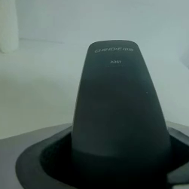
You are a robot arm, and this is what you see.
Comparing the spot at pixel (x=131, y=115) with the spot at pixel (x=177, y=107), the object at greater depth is the spot at pixel (x=177, y=107).
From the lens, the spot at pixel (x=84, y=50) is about 0.364 metres away.
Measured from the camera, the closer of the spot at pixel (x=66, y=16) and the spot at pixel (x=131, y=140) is the spot at pixel (x=131, y=140).
